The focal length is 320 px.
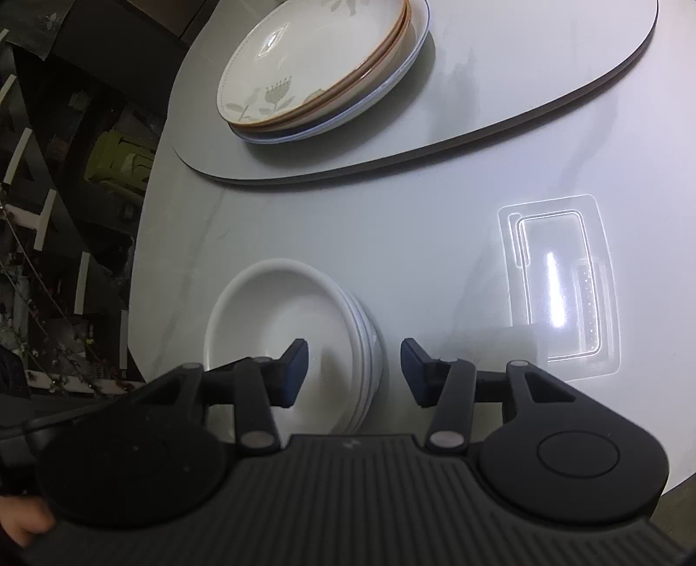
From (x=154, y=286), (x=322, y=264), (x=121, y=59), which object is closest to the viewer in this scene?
(x=322, y=264)

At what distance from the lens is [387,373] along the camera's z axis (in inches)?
7.91

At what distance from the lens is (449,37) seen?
0.21 meters

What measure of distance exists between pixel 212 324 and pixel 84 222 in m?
2.13

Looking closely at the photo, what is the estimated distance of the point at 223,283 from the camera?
0.968 feet

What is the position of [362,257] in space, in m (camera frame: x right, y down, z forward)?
(0.007, -0.006, 0.228)

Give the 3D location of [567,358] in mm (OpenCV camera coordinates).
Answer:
(125, 53, 151)

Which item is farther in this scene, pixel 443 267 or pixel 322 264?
pixel 322 264

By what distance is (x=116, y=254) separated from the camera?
5.535 ft

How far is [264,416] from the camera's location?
6.3cm

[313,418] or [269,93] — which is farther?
[269,93]

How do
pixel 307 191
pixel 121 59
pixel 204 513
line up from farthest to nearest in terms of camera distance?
pixel 121 59, pixel 307 191, pixel 204 513

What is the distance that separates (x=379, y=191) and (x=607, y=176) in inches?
6.56

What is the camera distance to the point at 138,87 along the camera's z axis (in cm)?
123.9

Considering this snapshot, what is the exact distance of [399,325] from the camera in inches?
8.05

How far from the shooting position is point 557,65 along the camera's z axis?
0.17 m

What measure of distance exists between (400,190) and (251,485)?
0.21 metres

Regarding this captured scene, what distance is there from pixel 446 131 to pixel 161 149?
483mm

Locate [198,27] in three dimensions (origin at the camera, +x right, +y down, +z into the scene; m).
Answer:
(-0.719, -1.117, 1.068)

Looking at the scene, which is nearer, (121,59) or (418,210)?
(418,210)

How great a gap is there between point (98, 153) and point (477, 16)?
1.74m

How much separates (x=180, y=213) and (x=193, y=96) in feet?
0.67

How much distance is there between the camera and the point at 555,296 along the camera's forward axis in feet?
0.53
